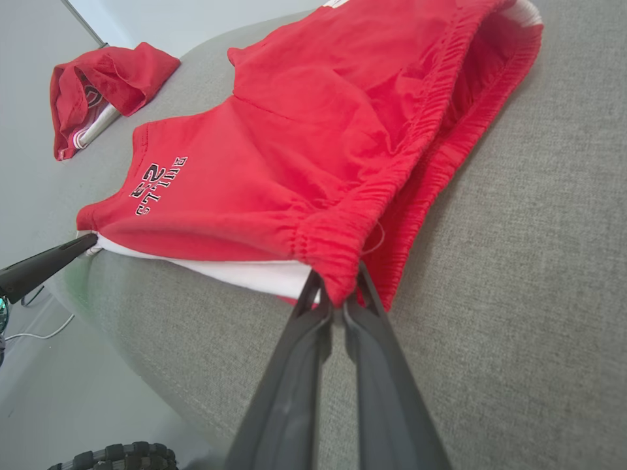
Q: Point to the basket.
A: I don't see the basket anywhere in the frame.
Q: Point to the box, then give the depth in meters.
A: I don't see any box in this image.
Q: Give a pixel on the elastic waistband, and its distance along the optical axis in meters.
A: (415, 130), 0.162 m
